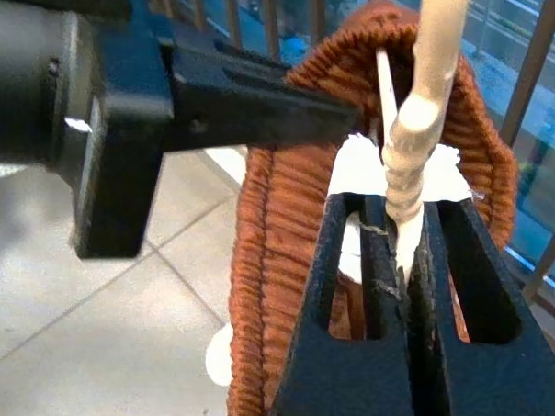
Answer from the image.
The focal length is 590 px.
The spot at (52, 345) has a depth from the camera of 1.4 m.
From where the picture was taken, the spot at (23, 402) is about 1.3 m away.
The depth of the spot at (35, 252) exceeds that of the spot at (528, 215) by 0.7 m.
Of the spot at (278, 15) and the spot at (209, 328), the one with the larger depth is the spot at (209, 328).
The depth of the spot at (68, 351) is 1.4 m.
